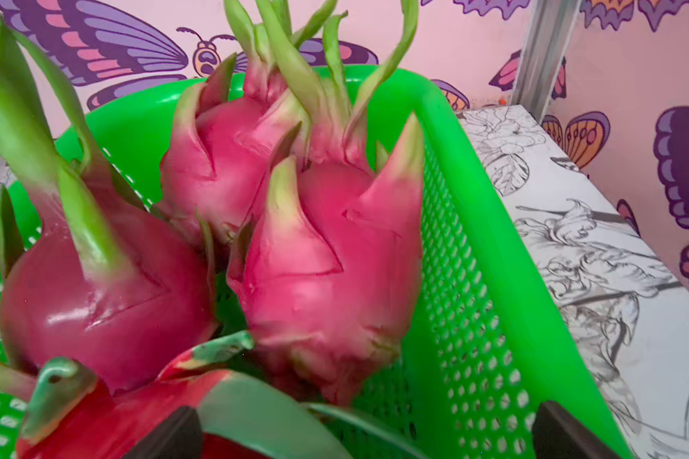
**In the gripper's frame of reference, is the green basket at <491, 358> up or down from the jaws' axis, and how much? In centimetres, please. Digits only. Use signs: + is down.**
2.5

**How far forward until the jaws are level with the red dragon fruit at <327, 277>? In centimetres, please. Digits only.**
7.0

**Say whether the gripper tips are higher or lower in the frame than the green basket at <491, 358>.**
lower

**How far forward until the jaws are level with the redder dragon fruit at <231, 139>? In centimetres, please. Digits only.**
15.8

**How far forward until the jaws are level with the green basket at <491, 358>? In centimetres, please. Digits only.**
4.7

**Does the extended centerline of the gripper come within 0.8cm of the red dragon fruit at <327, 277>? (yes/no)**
no

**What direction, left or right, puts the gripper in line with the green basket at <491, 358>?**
right

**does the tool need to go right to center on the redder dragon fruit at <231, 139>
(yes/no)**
no

